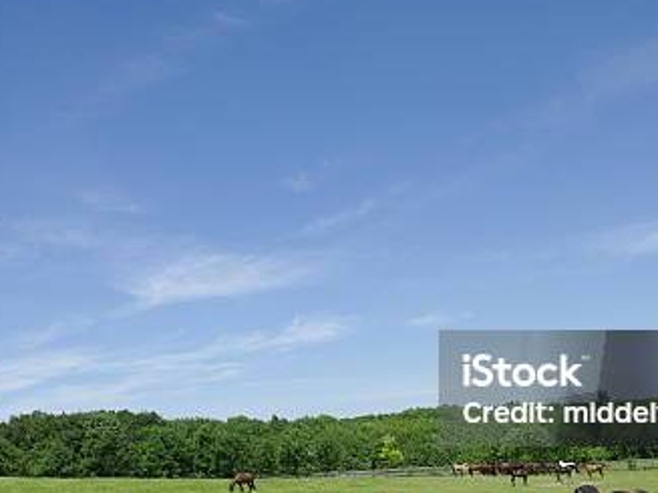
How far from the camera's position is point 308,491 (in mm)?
67564

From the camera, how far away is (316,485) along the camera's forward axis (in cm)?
7612

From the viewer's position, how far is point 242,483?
72741 mm

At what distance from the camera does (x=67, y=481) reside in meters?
74.5

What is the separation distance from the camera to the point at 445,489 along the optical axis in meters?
72.8

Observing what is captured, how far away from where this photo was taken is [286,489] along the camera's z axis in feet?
231

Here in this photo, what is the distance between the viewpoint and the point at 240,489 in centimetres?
6999
